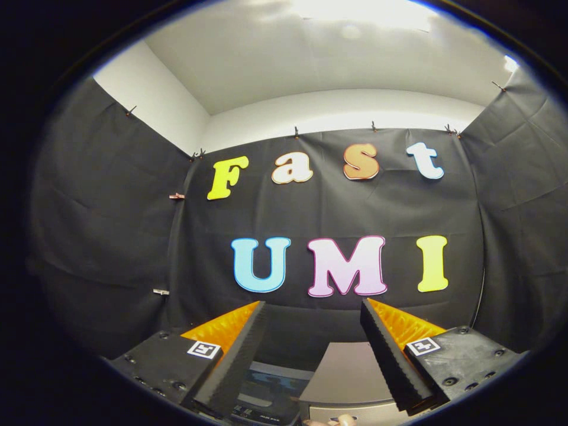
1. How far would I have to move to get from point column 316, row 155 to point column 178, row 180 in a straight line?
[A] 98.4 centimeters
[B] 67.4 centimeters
[A]
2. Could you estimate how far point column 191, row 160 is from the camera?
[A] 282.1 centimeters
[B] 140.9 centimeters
[B]
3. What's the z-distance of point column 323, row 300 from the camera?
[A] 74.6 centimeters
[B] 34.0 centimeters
[A]
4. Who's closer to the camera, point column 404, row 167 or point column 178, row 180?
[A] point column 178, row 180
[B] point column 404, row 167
[B]
